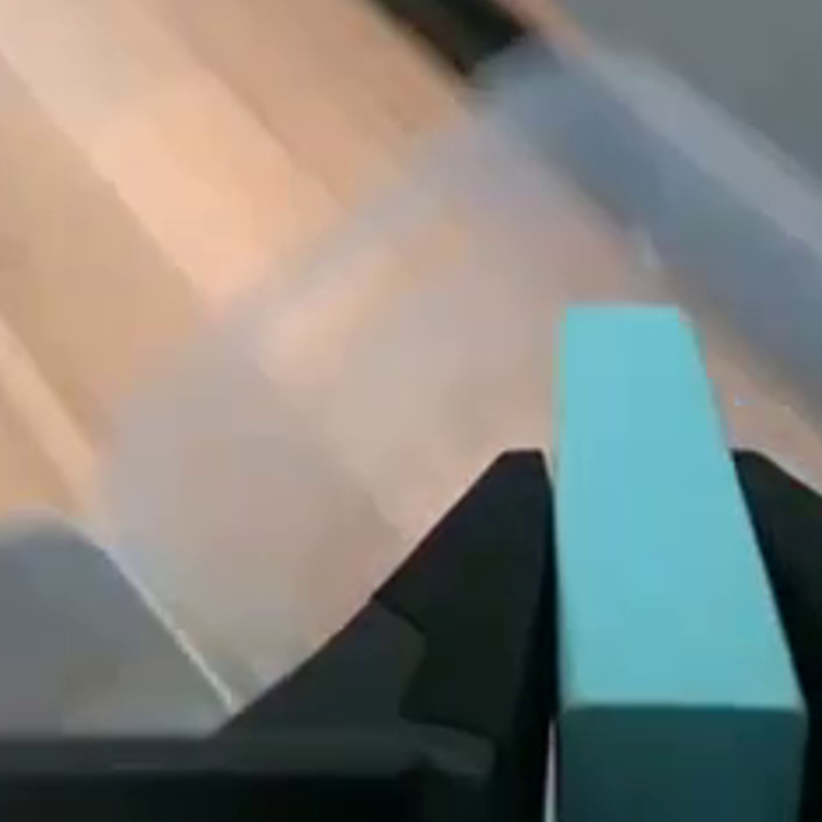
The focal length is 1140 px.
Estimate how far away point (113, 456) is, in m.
0.295
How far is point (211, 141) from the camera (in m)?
0.338
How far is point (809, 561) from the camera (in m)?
0.082
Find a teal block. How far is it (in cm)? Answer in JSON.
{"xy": [662, 578], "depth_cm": 7.8}
